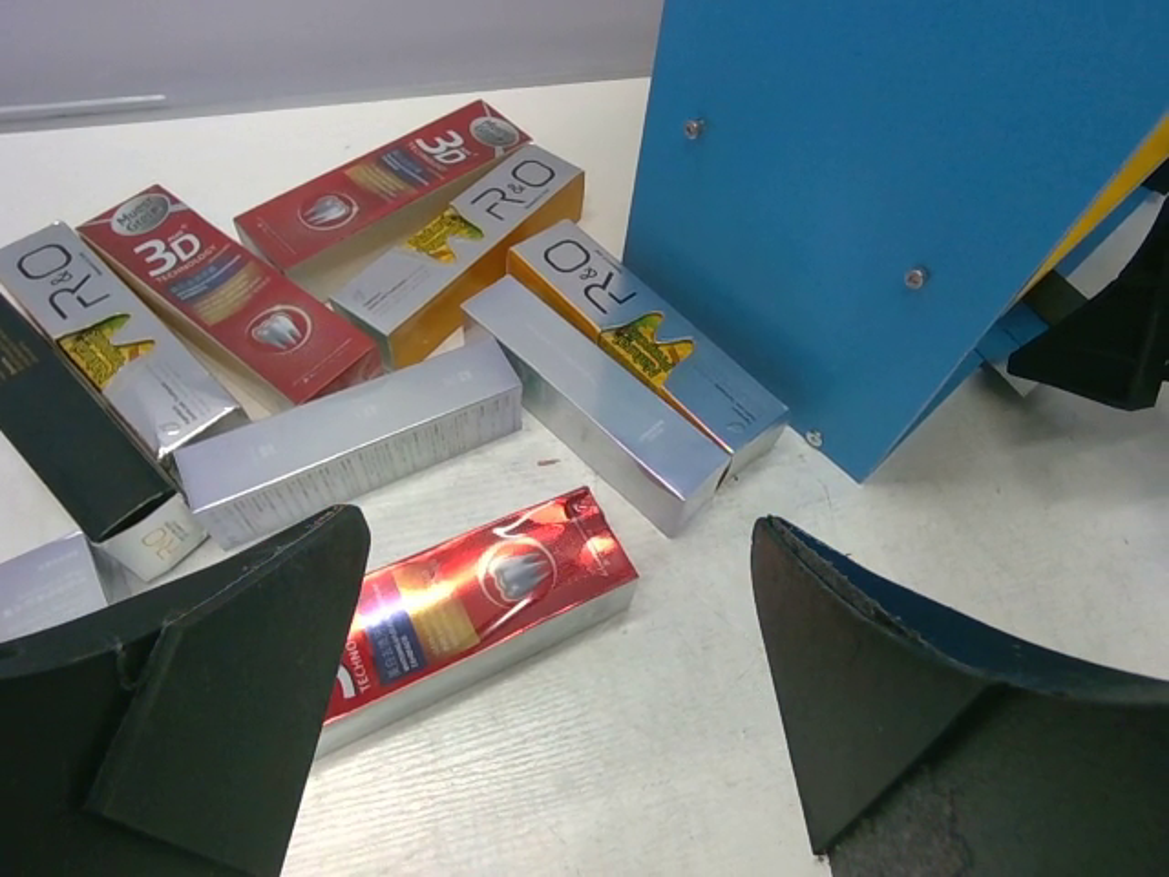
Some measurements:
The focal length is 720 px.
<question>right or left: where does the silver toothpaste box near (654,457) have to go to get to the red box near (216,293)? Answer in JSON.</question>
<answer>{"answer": "left"}</answer>
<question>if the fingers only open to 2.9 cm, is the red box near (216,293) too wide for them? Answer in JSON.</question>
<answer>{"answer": true}</answer>
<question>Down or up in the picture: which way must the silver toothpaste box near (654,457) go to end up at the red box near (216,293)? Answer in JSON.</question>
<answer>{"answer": "up"}</answer>
